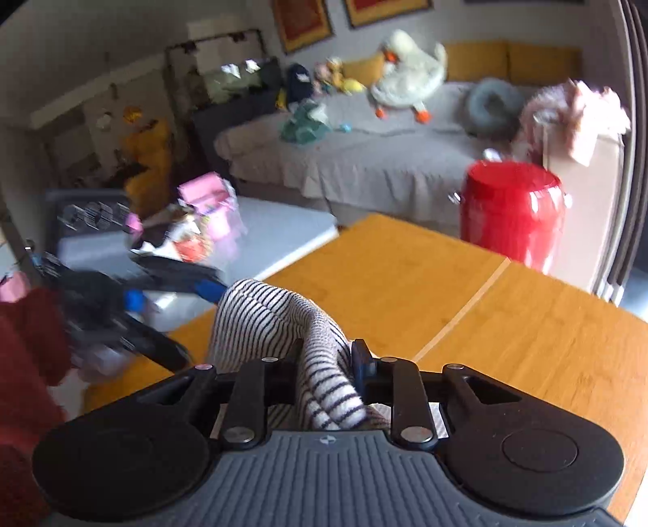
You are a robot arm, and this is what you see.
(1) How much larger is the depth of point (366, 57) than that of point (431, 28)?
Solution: 46 cm, approximately.
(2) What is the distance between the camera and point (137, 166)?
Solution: Maybe 219 cm.
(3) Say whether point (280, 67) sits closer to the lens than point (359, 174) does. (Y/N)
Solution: N
